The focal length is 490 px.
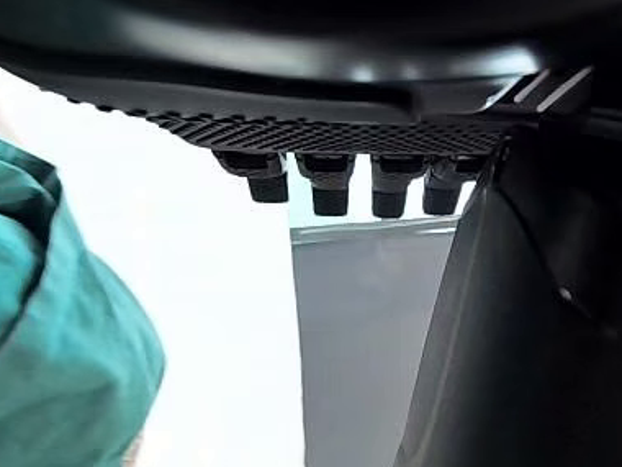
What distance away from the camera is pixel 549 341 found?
4.6cm

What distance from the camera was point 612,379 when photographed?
1.68 inches

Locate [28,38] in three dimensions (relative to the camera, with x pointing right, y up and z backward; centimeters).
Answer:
(-3.1, 2.1, -5.9)

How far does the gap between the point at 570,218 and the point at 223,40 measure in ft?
0.133

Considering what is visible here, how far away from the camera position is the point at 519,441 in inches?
1.91

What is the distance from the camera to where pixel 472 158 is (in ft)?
0.304

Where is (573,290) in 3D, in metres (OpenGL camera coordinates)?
(0.025, -0.006, -0.044)

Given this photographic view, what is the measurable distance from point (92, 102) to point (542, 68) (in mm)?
57

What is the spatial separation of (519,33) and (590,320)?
29mm

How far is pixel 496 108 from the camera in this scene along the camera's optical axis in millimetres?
61

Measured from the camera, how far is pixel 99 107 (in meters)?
0.072

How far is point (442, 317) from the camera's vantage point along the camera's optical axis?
72 millimetres

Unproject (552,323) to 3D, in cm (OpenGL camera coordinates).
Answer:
(2.4, -0.9, -4.6)

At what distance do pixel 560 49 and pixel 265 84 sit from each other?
0.109 ft

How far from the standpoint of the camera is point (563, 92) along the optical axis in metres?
0.052

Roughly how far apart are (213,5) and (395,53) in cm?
1.9

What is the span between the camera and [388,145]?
0.272 ft
